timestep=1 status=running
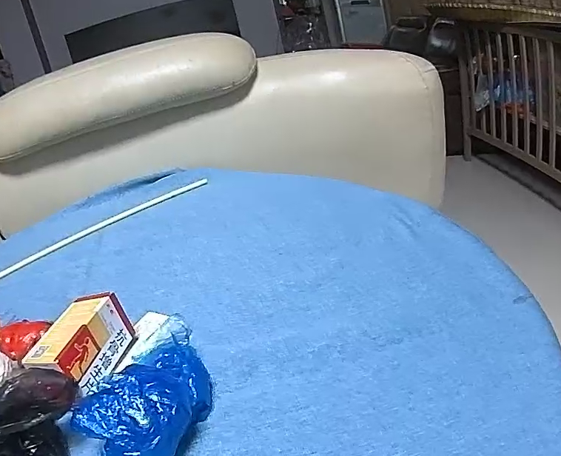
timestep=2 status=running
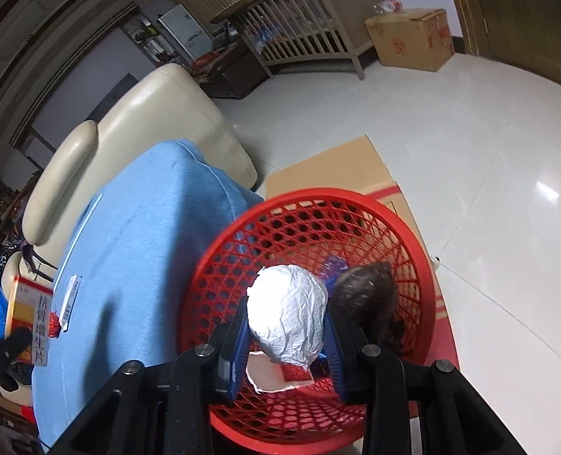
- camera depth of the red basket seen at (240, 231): 28.0cm
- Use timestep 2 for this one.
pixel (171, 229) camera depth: 26.0cm
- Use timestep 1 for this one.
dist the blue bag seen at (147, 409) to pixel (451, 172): 250.2cm
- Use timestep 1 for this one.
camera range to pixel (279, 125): 81.5cm
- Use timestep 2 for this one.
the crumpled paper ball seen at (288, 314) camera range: 9.9cm
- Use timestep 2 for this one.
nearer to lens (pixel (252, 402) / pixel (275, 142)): pixel (252, 402)
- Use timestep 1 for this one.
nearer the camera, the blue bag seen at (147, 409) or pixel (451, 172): the blue bag seen at (147, 409)
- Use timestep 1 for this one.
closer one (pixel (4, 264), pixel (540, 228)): pixel (4, 264)
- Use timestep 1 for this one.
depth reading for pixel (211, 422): 29.7cm
